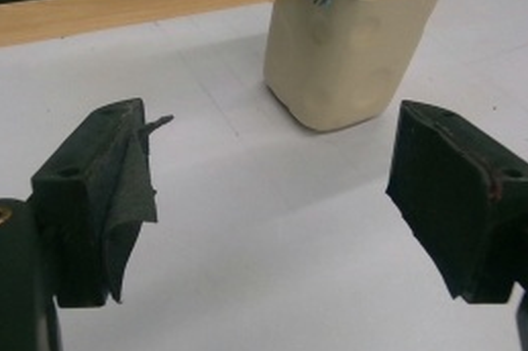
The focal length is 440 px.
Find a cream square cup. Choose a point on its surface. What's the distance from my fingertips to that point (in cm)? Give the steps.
Where the fingertips would meet: pixel (268, 142), depth ~ 10.8 cm
Cream square cup: pixel (343, 43), depth ~ 25.6 cm
Ahead = object depth - fingertip depth = 25.6 - 10.8 = 14.8 cm
Right of the fingertips ~ 5.0 cm
Down from the fingertips ~ -6.4 cm
Distance = sqrt(ahead**2 + right**2 + down**2) = sqrt(14.8**2 + 5.0**2 + (-6.4)**2) = 16.9 cm
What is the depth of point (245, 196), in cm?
27.5
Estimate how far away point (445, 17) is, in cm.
46.9
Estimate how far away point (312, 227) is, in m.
0.27
